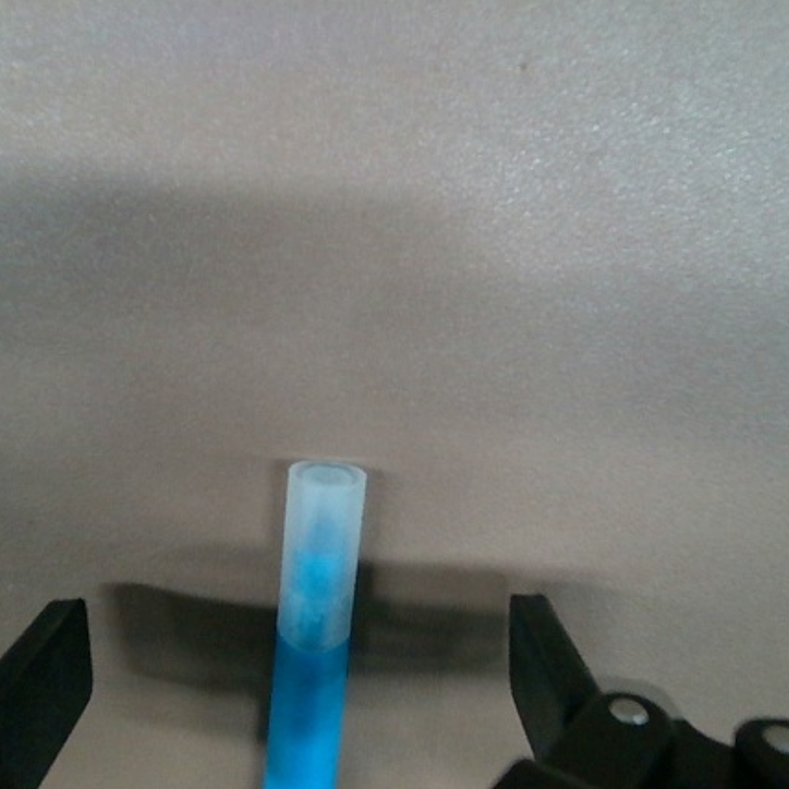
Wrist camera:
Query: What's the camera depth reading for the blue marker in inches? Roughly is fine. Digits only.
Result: 5
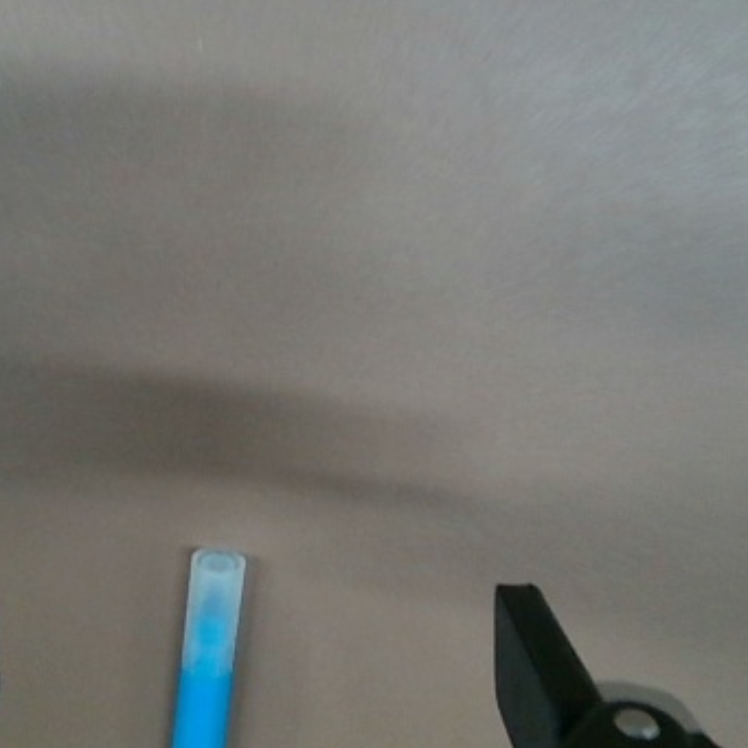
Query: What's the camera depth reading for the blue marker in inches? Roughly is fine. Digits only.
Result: 9
